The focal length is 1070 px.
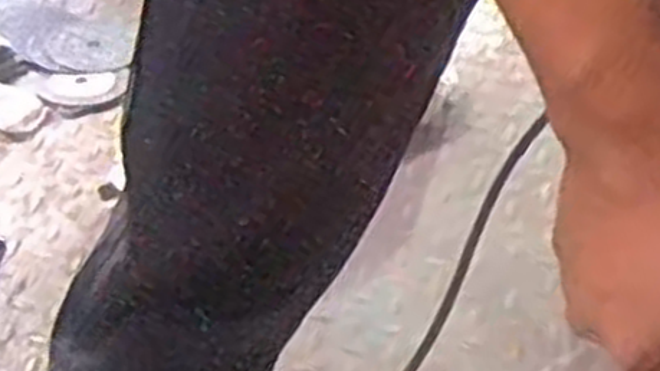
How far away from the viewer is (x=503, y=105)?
113.0 cm

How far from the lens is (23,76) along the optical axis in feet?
3.73

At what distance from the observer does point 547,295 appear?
3.130ft

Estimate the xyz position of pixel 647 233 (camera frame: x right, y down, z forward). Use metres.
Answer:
(0.125, 0.019, 0.459)

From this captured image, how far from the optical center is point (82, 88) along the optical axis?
1128 millimetres

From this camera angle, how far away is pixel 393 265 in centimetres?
97.3

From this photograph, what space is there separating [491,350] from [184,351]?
313 mm

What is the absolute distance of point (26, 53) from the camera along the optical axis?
1.17 metres

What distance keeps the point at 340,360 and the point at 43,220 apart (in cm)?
30.5

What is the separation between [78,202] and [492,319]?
381mm

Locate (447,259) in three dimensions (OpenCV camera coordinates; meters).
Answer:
(0.100, 0.064, 0.974)

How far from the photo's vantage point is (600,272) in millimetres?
470

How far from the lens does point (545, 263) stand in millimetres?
992

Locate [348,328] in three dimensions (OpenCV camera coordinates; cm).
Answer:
(1.3, 11.6, 89.4)

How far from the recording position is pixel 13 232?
37.35 inches
